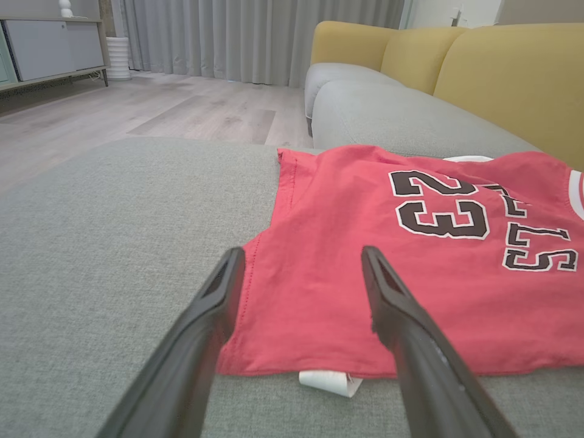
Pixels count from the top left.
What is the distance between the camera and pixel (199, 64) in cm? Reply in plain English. That's 352.8 cm.
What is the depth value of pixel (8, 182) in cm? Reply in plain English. Roughly 106.1 cm.
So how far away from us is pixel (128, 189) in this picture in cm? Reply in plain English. About 30.7 cm from the camera.
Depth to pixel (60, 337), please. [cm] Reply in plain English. Roughly 16.8 cm.
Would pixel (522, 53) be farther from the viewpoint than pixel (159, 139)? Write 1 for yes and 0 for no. 1
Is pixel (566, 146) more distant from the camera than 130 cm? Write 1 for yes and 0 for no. 0
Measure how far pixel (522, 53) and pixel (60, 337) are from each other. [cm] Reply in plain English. I'd say 136.2 cm.
